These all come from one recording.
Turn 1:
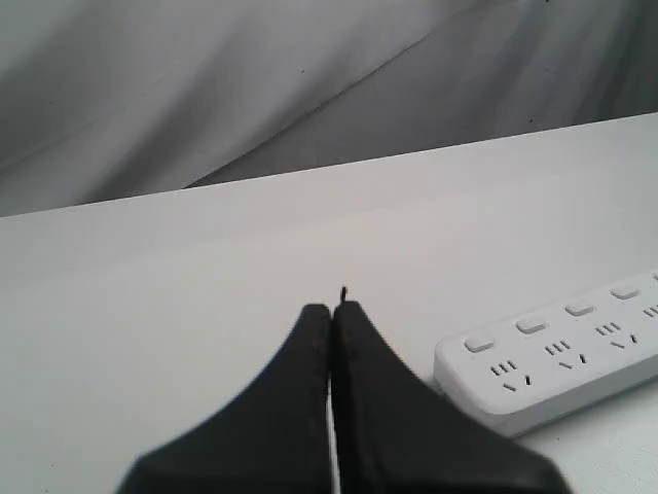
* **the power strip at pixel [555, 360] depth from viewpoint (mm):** 326
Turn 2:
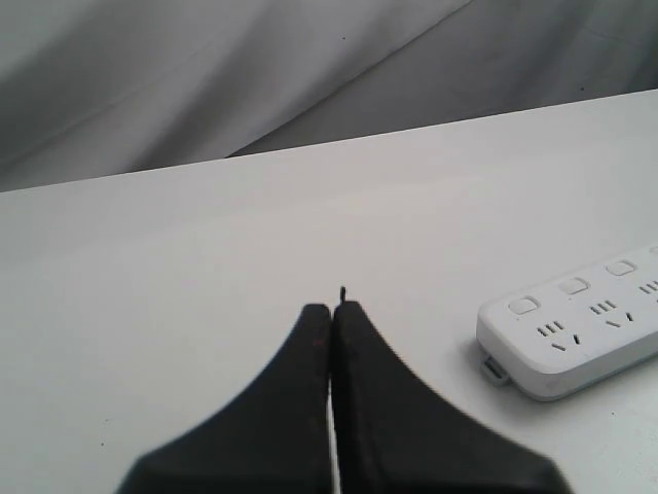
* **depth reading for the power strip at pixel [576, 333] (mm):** 316
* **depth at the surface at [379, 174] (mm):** 592
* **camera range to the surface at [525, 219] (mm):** 478
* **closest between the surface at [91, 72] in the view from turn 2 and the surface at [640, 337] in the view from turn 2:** surface at [640, 337] in the view from turn 2
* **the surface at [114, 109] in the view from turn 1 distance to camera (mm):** 852
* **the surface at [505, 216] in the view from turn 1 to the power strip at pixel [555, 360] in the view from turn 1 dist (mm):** 241
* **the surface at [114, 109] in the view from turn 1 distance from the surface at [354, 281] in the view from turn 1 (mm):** 595
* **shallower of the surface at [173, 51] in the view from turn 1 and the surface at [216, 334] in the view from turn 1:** surface at [216, 334] in the view from turn 1
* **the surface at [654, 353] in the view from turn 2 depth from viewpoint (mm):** 321
